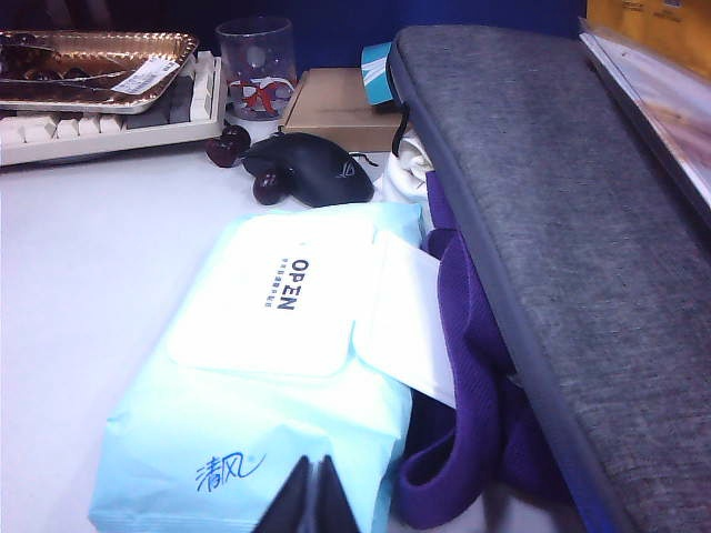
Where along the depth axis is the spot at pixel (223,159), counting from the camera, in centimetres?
approx. 46.6 cm
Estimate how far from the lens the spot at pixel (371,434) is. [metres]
approx. 0.181 m
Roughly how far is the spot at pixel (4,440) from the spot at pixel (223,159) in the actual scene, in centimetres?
approx. 28.9 cm
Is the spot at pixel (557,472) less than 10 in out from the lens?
yes
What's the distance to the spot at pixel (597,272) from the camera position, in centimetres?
approx. 20.8 cm
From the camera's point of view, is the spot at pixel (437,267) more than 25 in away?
no
